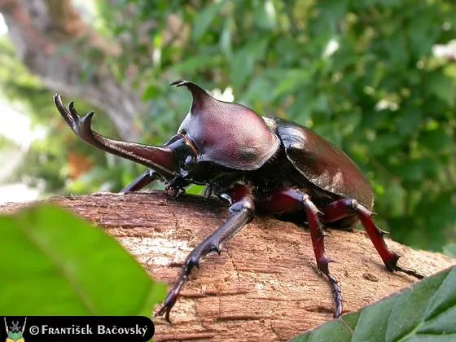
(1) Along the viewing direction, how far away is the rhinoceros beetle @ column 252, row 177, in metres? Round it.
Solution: 0.14 metres.
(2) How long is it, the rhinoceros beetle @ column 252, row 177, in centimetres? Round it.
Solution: 7 centimetres.
